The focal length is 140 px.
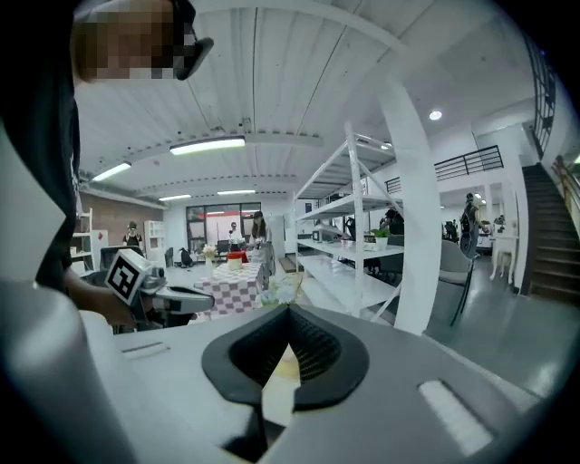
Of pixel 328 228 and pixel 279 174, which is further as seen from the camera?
pixel 279 174

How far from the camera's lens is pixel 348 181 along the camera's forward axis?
175.6cm

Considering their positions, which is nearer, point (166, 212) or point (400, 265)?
point (400, 265)

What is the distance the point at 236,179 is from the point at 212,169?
853 millimetres

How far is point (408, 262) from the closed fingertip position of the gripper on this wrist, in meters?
1.21

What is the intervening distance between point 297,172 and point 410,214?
3.44 m

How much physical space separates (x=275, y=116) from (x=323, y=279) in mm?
2355

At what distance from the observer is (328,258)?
2546 millimetres

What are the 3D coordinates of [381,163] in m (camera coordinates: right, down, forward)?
(0.935, -0.733, 1.145)

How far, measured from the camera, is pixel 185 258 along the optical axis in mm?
4259

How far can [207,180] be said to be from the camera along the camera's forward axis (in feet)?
11.71

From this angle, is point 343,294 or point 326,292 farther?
point 326,292

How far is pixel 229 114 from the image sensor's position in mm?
1453

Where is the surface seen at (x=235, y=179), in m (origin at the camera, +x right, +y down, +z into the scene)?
(-1.649, -1.666, 3.769)

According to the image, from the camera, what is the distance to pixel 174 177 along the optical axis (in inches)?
114.85

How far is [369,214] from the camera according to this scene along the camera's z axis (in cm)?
680.8

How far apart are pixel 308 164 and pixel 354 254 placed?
3.02m

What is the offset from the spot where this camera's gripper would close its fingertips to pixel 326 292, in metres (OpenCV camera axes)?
(0.609, 0.887, 2.014)

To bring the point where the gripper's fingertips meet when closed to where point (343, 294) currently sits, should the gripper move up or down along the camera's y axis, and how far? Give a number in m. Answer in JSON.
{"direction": "down", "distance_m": 0.501}

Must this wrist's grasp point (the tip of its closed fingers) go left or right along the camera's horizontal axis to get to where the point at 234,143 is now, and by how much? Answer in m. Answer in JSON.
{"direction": "left", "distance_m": 0.796}

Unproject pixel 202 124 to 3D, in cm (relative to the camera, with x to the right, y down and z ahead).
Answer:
(-131.8, -166.9, 150.8)

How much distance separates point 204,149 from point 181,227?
13.714ft

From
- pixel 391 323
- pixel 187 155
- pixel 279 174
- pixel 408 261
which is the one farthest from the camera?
pixel 279 174

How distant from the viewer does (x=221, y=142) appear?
1585 millimetres

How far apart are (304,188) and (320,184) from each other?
283 mm

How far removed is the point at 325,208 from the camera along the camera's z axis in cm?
132.7

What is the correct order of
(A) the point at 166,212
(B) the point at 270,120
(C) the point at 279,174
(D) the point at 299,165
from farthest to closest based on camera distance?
1. (A) the point at 166,212
2. (C) the point at 279,174
3. (D) the point at 299,165
4. (B) the point at 270,120
